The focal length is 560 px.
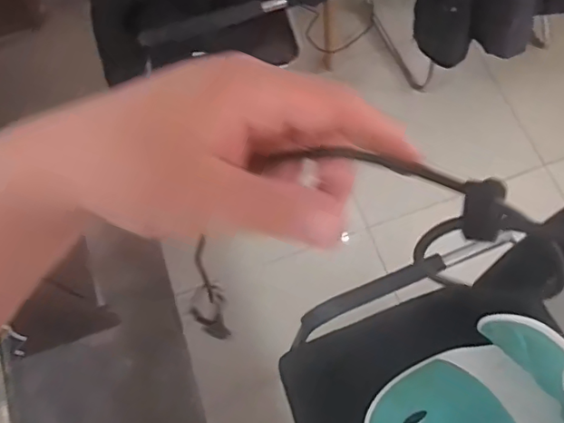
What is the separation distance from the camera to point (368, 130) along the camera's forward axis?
220 millimetres

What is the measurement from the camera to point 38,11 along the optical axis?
1965mm

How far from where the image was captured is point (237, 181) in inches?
8.46

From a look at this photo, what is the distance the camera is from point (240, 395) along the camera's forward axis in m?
1.49

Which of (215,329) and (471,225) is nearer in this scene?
(471,225)

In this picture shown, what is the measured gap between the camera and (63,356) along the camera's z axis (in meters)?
1.47

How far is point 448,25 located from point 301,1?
0.35 m

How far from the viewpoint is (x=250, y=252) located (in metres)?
1.55

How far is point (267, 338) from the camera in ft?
4.93

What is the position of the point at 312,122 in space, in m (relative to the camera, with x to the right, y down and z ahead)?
(0.013, -0.035, 0.215)

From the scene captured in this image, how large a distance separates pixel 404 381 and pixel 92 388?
851 millimetres

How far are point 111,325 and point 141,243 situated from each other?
240mm

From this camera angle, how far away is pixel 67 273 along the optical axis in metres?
1.60

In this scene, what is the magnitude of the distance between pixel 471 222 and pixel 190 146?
0.11 metres

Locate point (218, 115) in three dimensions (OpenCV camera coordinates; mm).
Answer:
(-23, -36, 209)

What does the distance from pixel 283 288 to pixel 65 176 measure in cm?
129.2

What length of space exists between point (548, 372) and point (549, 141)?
3.928 ft

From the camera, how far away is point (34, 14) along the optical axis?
1.96 m

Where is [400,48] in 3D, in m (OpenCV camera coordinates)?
(0.384, -0.523, 1.752)
